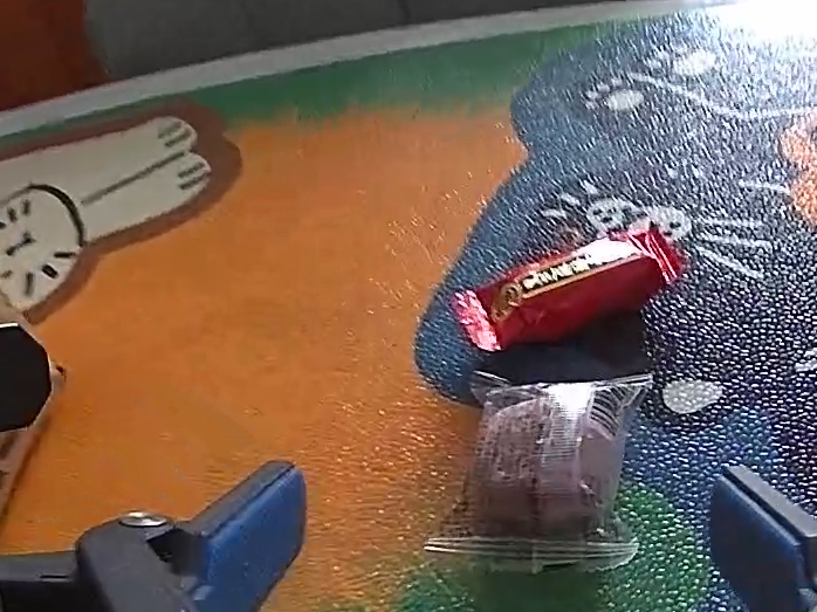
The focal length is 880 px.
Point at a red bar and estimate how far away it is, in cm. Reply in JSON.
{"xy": [571, 287], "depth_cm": 26.6}
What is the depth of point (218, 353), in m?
0.309
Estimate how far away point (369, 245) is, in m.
0.333
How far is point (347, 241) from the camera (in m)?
0.338
